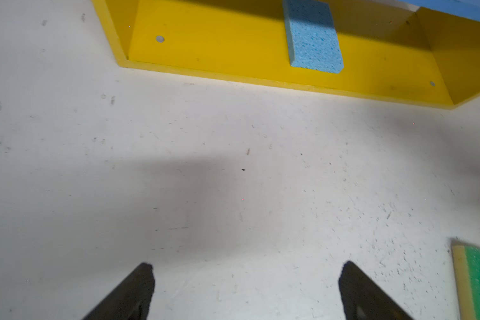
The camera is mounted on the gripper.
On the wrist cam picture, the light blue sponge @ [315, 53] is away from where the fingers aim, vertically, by 65 millimetres up.
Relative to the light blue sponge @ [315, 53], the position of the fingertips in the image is lower.
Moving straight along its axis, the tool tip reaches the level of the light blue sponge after 258 millimetres.
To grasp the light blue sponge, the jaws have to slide right.
